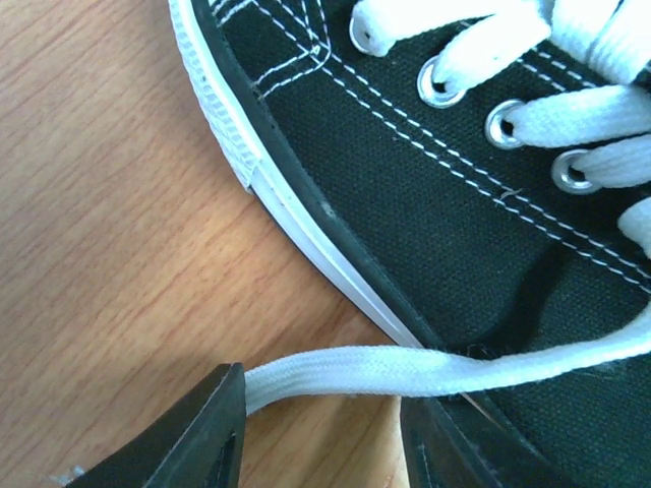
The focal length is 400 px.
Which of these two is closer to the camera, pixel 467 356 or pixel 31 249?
pixel 467 356

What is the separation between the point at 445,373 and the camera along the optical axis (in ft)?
0.246

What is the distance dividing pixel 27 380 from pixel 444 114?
116 millimetres

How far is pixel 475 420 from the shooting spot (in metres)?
0.066

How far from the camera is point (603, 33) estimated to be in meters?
0.064

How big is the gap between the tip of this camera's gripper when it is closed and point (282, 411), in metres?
0.015

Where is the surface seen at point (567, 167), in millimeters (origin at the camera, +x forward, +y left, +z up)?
(75, -47, 15)

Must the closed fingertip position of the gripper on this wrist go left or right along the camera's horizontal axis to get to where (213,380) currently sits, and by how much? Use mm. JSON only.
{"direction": "left", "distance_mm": 24}

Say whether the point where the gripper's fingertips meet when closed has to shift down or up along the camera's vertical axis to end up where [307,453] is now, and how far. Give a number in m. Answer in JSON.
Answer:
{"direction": "down", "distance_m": 0.018}

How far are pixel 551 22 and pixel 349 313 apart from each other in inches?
2.99

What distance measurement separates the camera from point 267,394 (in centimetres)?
9.8

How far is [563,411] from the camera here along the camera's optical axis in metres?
0.077

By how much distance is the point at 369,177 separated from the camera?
0.266ft

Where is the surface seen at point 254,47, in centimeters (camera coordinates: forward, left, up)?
(8.1, 1.4, 4.1)

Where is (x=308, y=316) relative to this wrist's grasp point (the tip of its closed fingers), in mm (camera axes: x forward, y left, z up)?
(11, 4, 16)

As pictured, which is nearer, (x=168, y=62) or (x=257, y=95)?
(x=257, y=95)

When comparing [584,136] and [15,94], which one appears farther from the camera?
[15,94]

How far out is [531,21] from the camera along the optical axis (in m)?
0.069

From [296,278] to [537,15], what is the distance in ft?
0.251

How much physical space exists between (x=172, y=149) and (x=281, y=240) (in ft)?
0.130

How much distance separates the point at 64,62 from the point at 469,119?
11.1cm

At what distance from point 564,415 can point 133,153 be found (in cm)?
11.9

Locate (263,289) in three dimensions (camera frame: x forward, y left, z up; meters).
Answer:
(0.106, 0.015, -0.011)

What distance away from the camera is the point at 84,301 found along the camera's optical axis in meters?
0.102

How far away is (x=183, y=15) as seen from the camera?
0.277ft
